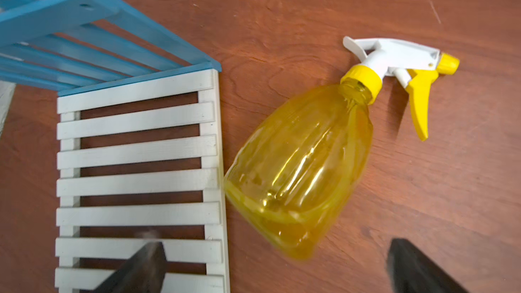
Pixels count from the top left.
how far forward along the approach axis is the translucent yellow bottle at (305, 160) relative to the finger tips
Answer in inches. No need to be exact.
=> Approximately 3 inches.
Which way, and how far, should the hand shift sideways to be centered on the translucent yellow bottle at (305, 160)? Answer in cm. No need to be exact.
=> 2 centimetres to the right, roughly.
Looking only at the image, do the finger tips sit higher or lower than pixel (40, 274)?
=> In the image, the finger tips appear higher than pixel (40, 274).
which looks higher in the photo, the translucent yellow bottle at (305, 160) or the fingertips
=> The translucent yellow bottle at (305, 160) is higher in the photo.
